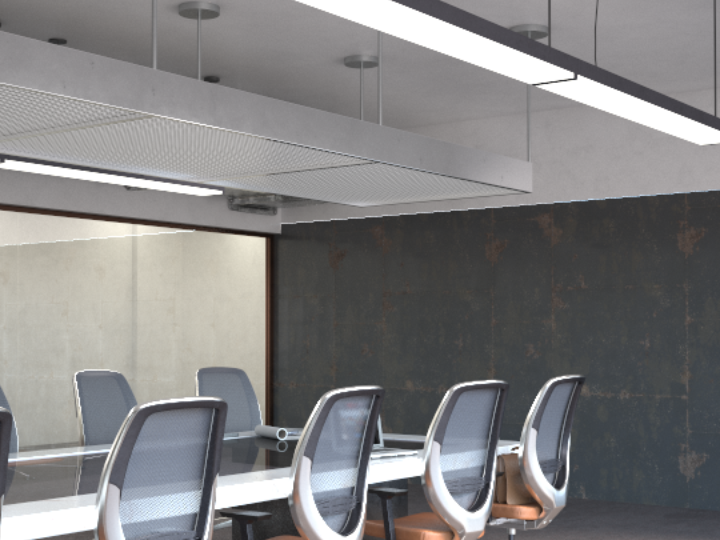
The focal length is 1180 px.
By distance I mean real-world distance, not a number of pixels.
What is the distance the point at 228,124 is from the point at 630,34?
3521mm

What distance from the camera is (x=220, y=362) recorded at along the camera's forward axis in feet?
37.8

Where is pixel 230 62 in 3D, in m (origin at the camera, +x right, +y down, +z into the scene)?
(-0.94, -1.49, 8.56)

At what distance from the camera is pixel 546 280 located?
10.3m

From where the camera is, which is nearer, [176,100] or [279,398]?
[176,100]

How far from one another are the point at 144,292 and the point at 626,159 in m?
4.41

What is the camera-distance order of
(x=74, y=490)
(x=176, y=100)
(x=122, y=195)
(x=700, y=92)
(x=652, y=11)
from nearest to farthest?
(x=74, y=490), (x=176, y=100), (x=652, y=11), (x=700, y=92), (x=122, y=195)

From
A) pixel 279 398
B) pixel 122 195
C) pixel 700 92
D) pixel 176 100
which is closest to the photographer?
pixel 176 100

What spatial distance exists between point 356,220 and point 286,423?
7.24ft

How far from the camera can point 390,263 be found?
11.3m

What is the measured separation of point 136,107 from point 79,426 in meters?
2.72

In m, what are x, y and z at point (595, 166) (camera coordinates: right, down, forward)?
(2.00, -0.88, 10.09)

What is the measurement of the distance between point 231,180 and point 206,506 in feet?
11.0

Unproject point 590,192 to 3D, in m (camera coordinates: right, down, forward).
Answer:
(1.96, -0.66, 10.10)

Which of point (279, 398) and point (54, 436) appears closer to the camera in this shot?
point (54, 436)

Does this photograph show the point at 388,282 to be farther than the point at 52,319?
Yes

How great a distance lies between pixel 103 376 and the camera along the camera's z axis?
7265mm

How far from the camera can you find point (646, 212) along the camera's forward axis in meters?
9.79

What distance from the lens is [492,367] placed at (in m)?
10.6

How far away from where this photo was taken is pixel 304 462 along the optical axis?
471 centimetres

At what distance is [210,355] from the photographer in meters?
11.4

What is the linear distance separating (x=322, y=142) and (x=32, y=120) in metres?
1.42

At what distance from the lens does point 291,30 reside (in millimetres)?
7693
